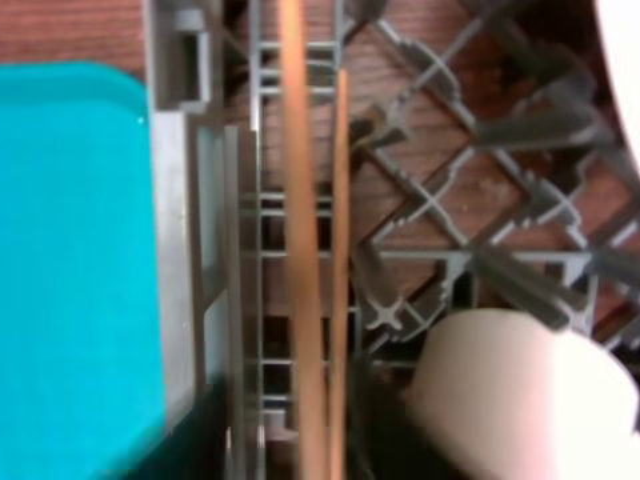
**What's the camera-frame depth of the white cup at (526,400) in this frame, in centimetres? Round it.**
Around 14 cm.

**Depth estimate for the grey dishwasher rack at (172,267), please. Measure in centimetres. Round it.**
Around 11 cm.

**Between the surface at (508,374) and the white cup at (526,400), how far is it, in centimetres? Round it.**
Around 1 cm.

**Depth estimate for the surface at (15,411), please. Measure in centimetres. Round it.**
Around 23 cm.

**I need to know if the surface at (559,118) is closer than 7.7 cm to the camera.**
No.

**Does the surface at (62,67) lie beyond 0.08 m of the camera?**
Yes.

